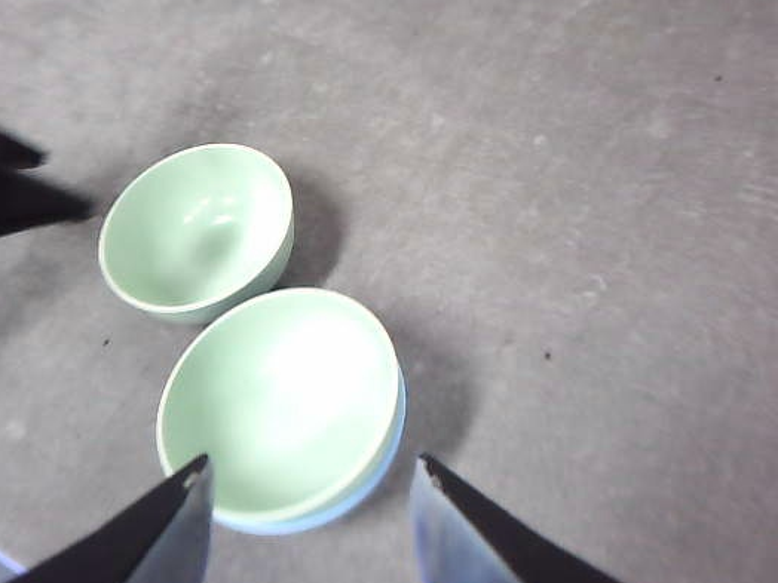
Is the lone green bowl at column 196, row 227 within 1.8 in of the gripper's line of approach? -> No
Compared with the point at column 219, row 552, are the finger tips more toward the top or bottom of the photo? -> Top
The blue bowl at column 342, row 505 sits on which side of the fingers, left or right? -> right
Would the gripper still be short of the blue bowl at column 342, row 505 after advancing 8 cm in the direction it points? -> Yes
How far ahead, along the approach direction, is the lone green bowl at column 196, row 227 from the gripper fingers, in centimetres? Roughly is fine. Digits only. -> 38
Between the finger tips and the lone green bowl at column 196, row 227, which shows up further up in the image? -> The lone green bowl at column 196, row 227
